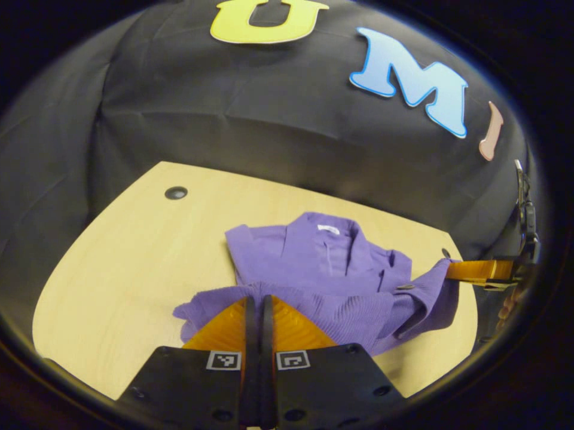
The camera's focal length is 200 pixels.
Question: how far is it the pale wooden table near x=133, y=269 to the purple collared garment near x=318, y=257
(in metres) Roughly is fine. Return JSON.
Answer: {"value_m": 0.33}

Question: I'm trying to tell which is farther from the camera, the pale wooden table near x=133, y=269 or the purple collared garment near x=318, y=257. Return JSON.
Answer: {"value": "purple collared garment"}

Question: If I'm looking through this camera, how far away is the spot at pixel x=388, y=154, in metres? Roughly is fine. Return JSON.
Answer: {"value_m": 0.44}

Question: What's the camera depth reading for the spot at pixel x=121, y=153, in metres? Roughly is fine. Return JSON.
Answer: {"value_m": 0.54}

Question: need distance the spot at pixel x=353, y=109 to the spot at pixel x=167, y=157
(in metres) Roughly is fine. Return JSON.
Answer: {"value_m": 0.62}

